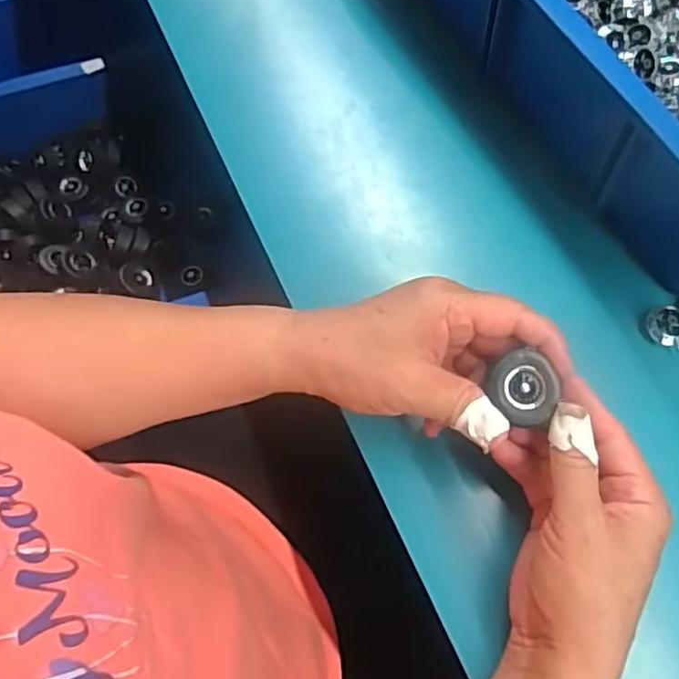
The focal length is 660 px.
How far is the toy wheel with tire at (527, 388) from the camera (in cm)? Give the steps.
Edge pixels: (523, 347), (524, 429)
Physical size: about 4.1 cm
Apparent size = sqrt((524 - 523)^2 + (429 - 347)^2) = 82 px
Depth = focal length * physical size / apparent size = 660 * 4.1 / 82 = 33.0 cm
